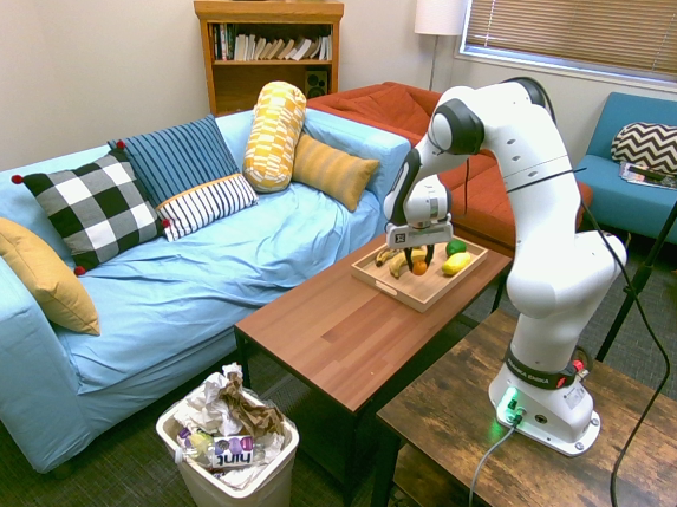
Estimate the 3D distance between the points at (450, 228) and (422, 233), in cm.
8.4
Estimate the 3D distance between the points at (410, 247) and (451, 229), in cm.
13.2
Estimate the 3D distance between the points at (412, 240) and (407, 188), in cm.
29.3
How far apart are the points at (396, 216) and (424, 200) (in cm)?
8.4
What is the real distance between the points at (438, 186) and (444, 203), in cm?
5.1
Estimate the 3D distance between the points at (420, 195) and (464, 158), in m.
0.191
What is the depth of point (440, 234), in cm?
140.3
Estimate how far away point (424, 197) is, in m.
1.215
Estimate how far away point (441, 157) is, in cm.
104.7
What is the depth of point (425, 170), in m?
1.080
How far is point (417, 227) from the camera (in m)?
1.357
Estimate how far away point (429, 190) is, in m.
1.226
